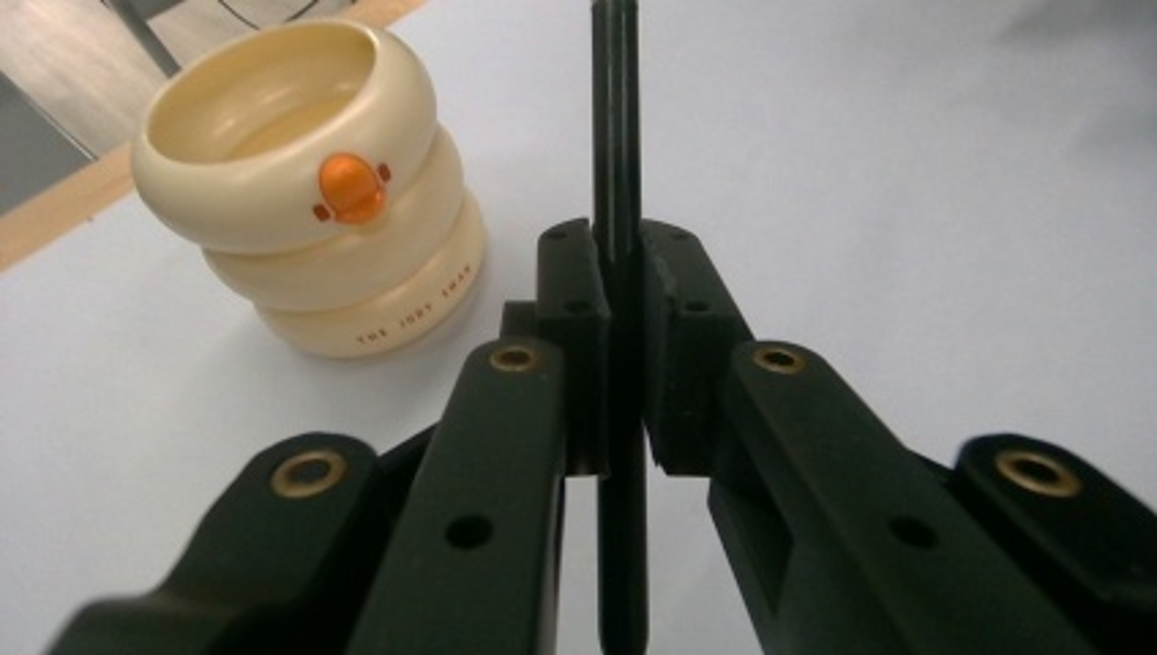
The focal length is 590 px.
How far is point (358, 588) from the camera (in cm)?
6.0
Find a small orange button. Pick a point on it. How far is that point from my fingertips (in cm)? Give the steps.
Where the fingertips would meet: at (604, 302), depth ≈ 10.8 cm
Small orange button: at (350, 184), depth ≈ 17.5 cm
Ahead = object depth - fingertip depth = 17.5 - 10.8 = 6.7 cm
Right of the fingertips ≈ -7.2 cm
Down from the fingertips ≈ -3.8 cm
Total distance = sqrt(ahead^2 + right^2 + down^2) = sqrt(6.7^2 + (-7.2)^2 + (-3.8)^2) = 10.5 cm
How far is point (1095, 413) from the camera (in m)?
0.194
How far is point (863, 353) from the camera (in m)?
0.218
